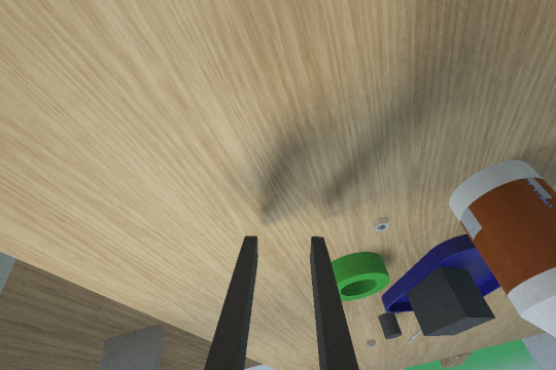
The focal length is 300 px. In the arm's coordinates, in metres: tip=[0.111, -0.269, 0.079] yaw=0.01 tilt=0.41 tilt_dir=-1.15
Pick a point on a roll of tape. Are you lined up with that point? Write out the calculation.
Roll of tape: at (359, 270)
Where the gripper would land: (278, 212)
Gap right in the picture ~ 0.062 m
Gap up in the picture ~ -0.068 m
Picture right, in the arm's axes = (cos(yaw), sin(yaw)) = (cos(0.01), sin(0.01)) = (1.000, 0.010)
Picture up, in the arm's axes = (-sin(yaw), cos(yaw)) = (-0.010, 1.000)
Move = gap right * picture right + gap up * picture up = 0.062 * (1.000, 0.010) + (-0.068) * (-0.010, 1.000) = (0.063, -0.067) m
Target = tip + move = (0.111, -0.269) + (0.063, -0.067) = (0.174, -0.336) m
Length of the move = sqrt(0.063**2 + (-0.067)**2) = 0.092 m
Lined up (within 0.02 m)? 0.092 >= 0.02, so no
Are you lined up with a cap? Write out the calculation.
Cap: at (389, 325)
Where the gripper would land: (278, 212)
Gap right in the picture ~ 0.140 m
Gap up in the picture ~ -0.247 m
Picture right, in the arm's axes = (cos(yaw), sin(yaw)) = (cos(0.01), sin(0.01)) = (1.000, 0.010)
Picture up, in the arm's axes = (-sin(yaw), cos(yaw)) = (-0.010, 1.000)
Move = gap right * picture right + gap up * picture up = 0.140 * (1.000, 0.010) + (-0.247) * (-0.010, 1.000) = (0.142, -0.246) m
Target = tip + move = (0.111, -0.269) + (0.142, -0.246) = (0.253, -0.515) m
Length of the move = sqrt(0.142**2 + (-0.246)**2) = 0.284 m
Lined up (within 0.02 m)? 0.284 >= 0.02, so no
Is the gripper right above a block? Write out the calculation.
Block: at (448, 302)
Where the gripper would land: (278, 212)
Gap right in the picture ~ 0.154 m
Gap up in the picture ~ -0.124 m
Picture right, in the arm's axes = (cos(yaw), sin(yaw)) = (cos(0.01), sin(0.01)) = (1.000, 0.010)
Picture up, in the arm's axes = (-sin(yaw), cos(yaw)) = (-0.010, 1.000)
Move = gap right * picture right + gap up * picture up = 0.154 * (1.000, 0.010) + (-0.124) * (-0.010, 1.000) = (0.155, -0.122) m
Target = tip + move = (0.111, -0.269) + (0.155, -0.122) = (0.266, -0.391) m
Length of the move = sqrt(0.155**2 + (-0.122)**2) = 0.197 m
Lined up (within 0.02 m)? 0.197 >= 0.02, so no
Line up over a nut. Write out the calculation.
Nut: at (380, 224)
Where the gripper would land: (278, 212)
Gap right in the picture ~ 0.072 m
Gap up in the picture ~ -0.021 m
Picture right, in the arm's axes = (cos(yaw), sin(yaw)) = (cos(0.01), sin(0.01)) = (1.000, 0.010)
Picture up, in the arm's axes = (-sin(yaw), cos(yaw)) = (-0.010, 1.000)
Move = gap right * picture right + gap up * picture up = 0.072 * (1.000, 0.010) + (-0.021) * (-0.010, 1.000) = (0.072, -0.020) m
Target = tip + move = (0.111, -0.269) + (0.072, -0.020) = (0.183, -0.289) m
Length of the move = sqrt(0.072**2 + (-0.020)**2) = 0.075 m
Lined up already (within 0.02 m)? 0.075 >= 0.02, so no
